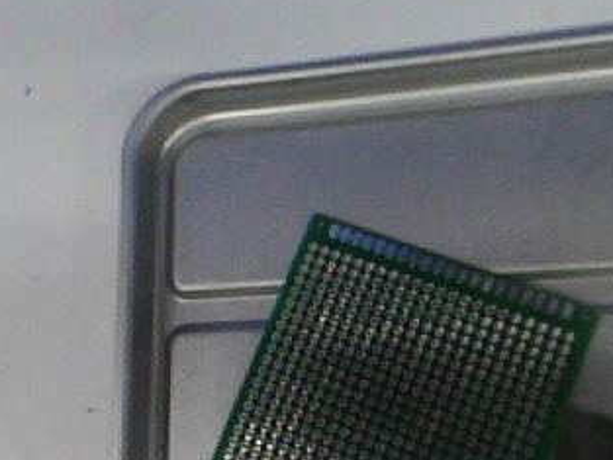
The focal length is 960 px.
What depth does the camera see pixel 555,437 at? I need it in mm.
About 187 millimeters
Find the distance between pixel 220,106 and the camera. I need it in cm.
About 21.9 centimeters
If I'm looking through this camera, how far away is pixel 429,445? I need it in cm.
About 19.1 centimeters
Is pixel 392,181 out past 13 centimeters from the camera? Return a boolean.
True
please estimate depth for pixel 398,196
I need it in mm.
About 207 millimeters
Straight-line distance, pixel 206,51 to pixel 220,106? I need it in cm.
About 1.8 centimeters
